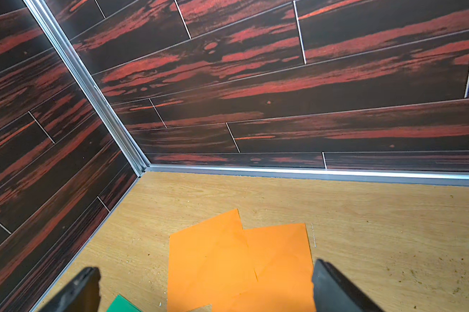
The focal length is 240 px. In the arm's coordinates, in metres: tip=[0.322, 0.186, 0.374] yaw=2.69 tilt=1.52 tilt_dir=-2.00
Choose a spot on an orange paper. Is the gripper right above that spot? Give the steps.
Orange paper: at (276, 300)
Going straight down, the gripper lands: below the picture
Gap right in the picture ≈ -0.009 m
Gap up in the picture ≈ 0.175 m
Picture right, in the arm's axes = (cos(yaw), sin(yaw)) = (cos(2.69), sin(2.69)) = (-0.900, 0.436)
Picture up, in the arm's axes = (-sin(yaw), cos(yaw)) = (-0.436, -0.900)
Move = gap right * picture right + gap up * picture up = -0.009 * (-0.900, 0.436) + 0.175 * (-0.436, -0.900) = (-0.068, -0.161) m
Goal = tip + move = (0.322, 0.186) + (-0.068, -0.161) = (0.254, 0.025) m
Length of the move = sqrt((-0.068)^2 + (-0.161)^2) = 0.175 m
Lined up (within 0.02 m)? 0.175 >= 0.02, so no
